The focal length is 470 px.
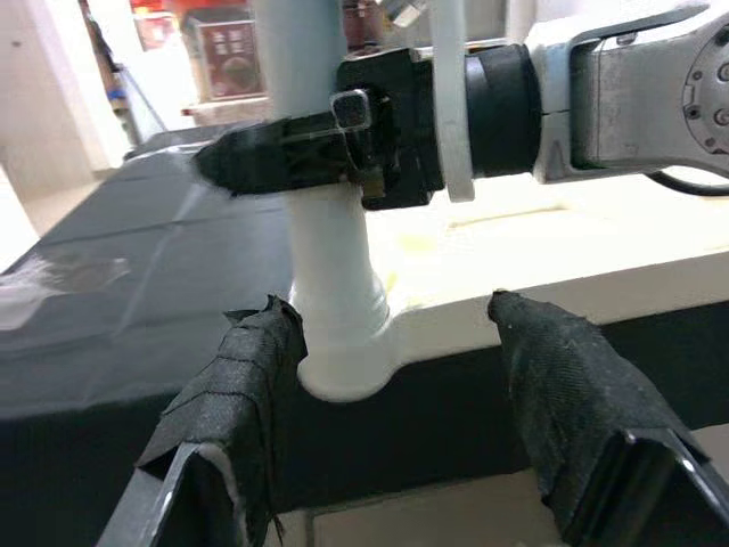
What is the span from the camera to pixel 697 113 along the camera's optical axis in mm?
126

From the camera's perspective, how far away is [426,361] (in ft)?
0.754

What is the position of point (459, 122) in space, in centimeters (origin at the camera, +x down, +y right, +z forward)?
(-4.8, 2.9, 14.8)

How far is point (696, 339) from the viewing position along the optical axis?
261 mm

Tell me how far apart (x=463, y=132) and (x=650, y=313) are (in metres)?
0.179

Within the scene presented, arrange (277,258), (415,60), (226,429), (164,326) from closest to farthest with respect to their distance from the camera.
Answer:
(226,429) < (415,60) < (164,326) < (277,258)

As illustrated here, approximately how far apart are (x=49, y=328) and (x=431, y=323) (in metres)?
0.254

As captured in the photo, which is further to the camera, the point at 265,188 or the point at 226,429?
the point at 265,188

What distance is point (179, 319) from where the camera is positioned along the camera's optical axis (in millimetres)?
298

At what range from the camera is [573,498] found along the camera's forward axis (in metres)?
0.067

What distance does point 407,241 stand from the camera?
1.251 ft

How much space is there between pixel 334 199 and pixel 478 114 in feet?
0.193

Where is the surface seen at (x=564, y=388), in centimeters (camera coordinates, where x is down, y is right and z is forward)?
(1.8, 3.2, 7.4)

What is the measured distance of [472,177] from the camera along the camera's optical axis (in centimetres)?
15.9

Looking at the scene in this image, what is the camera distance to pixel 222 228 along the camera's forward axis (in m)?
0.439

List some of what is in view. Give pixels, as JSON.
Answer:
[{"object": "socket", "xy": [337, 331]}]

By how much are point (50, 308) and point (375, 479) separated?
0.261m

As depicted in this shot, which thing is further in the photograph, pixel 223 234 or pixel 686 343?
pixel 223 234
